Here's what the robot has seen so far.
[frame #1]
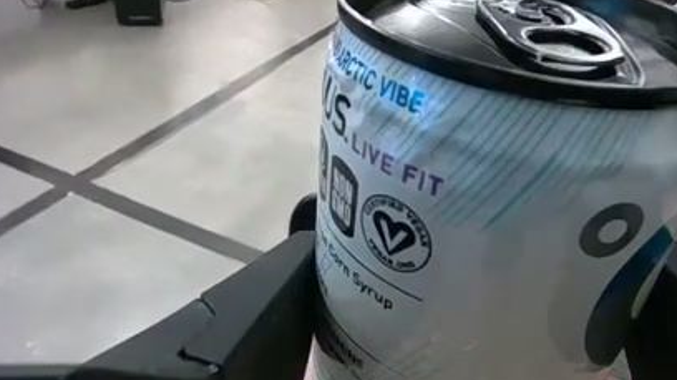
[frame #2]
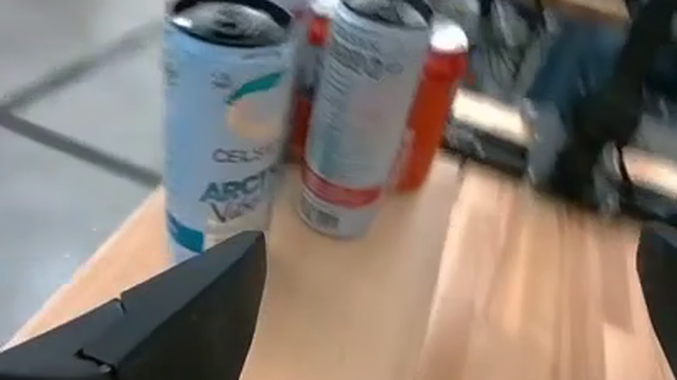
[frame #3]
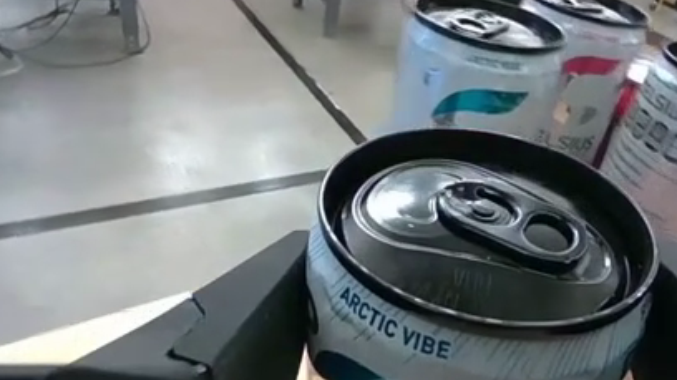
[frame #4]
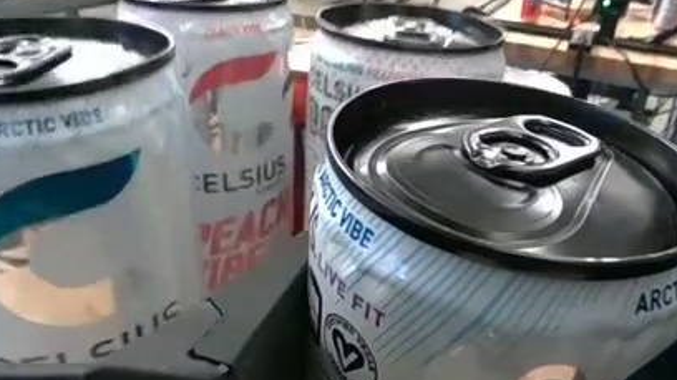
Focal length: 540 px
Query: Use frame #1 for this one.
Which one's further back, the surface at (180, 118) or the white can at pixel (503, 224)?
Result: It's the surface at (180, 118).
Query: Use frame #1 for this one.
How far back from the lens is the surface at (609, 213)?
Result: About 6.4 cm from the camera.
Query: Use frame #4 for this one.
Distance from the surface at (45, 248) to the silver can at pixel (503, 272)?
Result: It's about 7.9 cm.
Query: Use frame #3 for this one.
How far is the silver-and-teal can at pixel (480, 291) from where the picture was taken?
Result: About 7.7 cm.
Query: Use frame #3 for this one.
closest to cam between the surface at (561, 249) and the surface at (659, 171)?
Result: Should be the surface at (561, 249).
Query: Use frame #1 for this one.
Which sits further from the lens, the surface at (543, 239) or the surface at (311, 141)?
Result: The more distant is the surface at (311, 141).
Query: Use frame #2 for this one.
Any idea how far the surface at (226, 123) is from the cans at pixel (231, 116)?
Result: Approximately 0.4 cm.
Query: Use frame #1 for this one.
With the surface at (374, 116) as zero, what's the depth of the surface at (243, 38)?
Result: It's 292.1 cm deeper.
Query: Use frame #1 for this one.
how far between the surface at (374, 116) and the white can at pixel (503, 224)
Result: Roughly 2.1 cm in a straight line.
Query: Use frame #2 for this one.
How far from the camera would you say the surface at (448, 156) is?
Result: The surface at (448, 156) sits about 72.0 cm away.
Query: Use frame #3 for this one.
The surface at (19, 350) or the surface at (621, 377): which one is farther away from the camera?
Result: That's the surface at (19, 350).
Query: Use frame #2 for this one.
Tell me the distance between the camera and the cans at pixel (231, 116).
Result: Approximately 23.7 cm.
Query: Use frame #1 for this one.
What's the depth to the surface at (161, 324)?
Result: Looks like 7.0 cm.
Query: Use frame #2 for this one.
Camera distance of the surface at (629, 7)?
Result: Approximately 146.6 cm.
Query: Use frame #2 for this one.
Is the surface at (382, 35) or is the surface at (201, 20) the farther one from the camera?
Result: I'd go with the surface at (382, 35).
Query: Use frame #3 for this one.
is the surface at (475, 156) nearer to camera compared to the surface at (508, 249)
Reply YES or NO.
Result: NO
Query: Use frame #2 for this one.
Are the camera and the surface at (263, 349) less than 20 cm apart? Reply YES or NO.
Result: NO
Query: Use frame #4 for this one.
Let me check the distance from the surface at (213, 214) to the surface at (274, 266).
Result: I get 10.1 cm.
